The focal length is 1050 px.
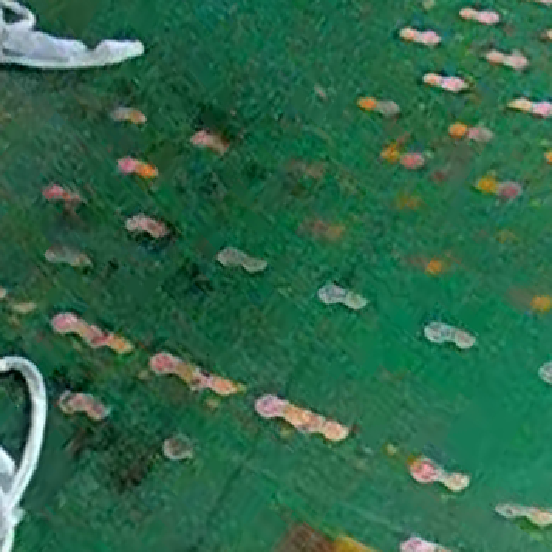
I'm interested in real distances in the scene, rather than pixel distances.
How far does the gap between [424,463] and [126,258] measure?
0.264 m

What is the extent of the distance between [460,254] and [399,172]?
8.9 centimetres

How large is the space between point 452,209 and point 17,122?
0.359 meters

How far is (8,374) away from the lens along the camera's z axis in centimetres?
67.8

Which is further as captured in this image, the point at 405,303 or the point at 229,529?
the point at 405,303

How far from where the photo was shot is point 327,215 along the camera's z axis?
79.2cm

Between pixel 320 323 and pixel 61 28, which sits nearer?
pixel 320 323

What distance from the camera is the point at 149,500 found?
63.1 centimetres

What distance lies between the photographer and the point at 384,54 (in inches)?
36.15

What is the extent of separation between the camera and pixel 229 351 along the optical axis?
696 mm

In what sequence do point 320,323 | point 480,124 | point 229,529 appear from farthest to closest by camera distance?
point 480,124, point 320,323, point 229,529

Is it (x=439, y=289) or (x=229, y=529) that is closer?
(x=229, y=529)

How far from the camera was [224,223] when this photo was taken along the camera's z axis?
788 mm

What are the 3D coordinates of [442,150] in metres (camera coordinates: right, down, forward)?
(0.133, -0.100, 0.836)

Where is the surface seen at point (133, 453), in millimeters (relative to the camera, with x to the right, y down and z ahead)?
(-87, 109, 645)

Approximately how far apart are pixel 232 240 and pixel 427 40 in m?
0.298

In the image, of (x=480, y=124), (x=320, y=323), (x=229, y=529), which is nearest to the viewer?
(x=229, y=529)

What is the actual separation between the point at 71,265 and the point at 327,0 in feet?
1.249

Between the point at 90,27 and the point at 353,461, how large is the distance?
48.7 centimetres

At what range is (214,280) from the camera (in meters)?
0.745

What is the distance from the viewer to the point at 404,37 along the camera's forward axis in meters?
0.942

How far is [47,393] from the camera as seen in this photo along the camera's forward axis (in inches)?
26.51

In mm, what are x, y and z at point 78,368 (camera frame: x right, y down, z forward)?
(-131, 61, 690)
